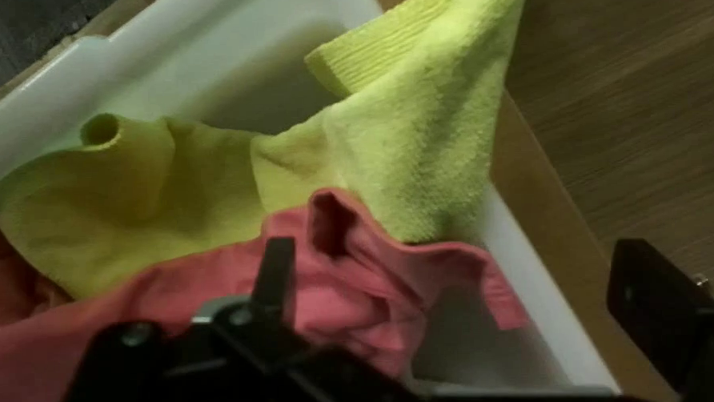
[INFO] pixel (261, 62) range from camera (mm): 273
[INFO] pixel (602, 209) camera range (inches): 22.1
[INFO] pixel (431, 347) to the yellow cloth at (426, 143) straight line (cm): 16.4
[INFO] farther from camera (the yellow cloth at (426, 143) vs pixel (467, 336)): pixel (467, 336)
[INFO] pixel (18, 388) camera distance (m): 0.242
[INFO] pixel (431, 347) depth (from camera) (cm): 31.4
